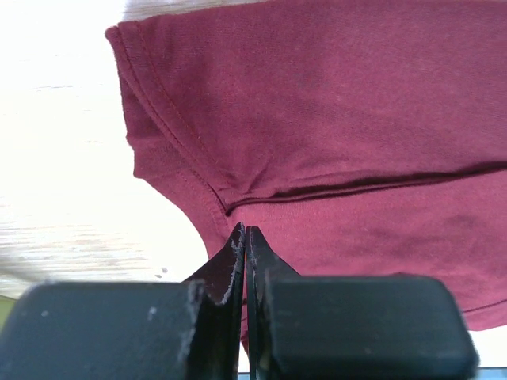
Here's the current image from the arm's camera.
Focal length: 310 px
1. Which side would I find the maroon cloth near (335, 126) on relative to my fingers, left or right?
right
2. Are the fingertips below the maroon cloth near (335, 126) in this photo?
yes
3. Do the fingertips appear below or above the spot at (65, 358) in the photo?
above
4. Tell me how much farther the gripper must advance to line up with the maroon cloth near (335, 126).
approximately 27 millimeters
